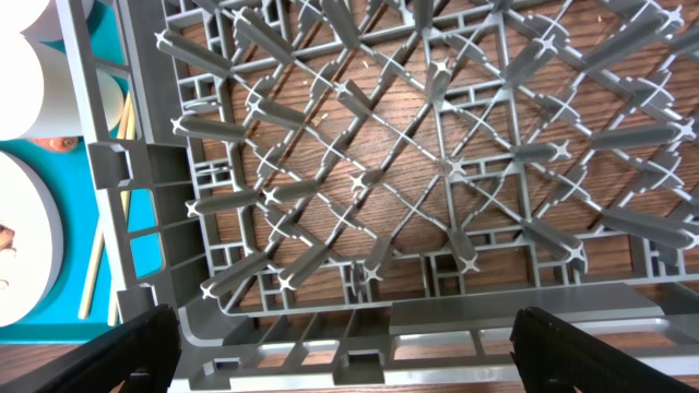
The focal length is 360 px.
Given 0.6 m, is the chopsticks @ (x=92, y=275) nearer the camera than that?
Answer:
yes
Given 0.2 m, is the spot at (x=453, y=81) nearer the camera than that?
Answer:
no
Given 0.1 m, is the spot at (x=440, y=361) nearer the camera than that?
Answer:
no
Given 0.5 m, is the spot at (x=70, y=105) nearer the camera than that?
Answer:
yes
